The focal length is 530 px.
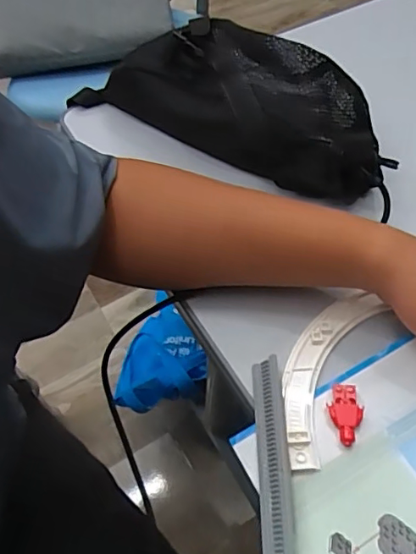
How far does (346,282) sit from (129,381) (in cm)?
55.9

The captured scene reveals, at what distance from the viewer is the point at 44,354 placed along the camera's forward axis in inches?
41.80

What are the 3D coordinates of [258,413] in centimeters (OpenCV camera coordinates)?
(3.5, 9.3, 37.0)

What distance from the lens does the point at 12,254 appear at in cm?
28.1

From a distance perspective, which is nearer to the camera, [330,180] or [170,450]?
[330,180]

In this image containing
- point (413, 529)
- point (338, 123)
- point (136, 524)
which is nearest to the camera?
point (413, 529)

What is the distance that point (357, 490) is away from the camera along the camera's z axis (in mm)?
345

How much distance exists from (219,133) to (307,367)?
218 millimetres

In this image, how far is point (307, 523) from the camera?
33.6 cm

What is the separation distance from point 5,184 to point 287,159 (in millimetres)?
251

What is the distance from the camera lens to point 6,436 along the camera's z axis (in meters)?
0.437

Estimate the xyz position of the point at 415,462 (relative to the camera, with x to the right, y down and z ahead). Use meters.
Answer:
(0.135, 0.120, 0.356)

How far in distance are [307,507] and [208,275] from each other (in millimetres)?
169

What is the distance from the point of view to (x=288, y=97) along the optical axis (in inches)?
17.81

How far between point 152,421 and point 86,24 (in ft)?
2.430

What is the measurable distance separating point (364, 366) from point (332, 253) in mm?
87

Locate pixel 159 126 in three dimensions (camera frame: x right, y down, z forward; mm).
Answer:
(-48, -151, 521)

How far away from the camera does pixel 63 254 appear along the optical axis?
1.056 ft

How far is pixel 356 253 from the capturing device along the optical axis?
14.11 inches

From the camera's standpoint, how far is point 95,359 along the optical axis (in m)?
1.038

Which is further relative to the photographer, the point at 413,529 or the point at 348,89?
the point at 348,89

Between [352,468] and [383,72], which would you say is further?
[383,72]

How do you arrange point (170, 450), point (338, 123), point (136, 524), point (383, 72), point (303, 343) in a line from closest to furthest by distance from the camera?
point (303, 343), point (338, 123), point (136, 524), point (383, 72), point (170, 450)
